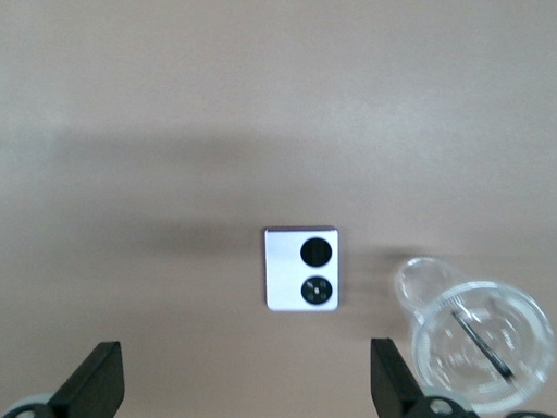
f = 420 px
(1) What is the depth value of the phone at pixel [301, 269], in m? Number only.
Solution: 0.437
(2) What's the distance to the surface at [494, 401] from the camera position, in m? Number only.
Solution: 0.307
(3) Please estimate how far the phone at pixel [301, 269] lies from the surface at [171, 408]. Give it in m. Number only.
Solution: 0.220
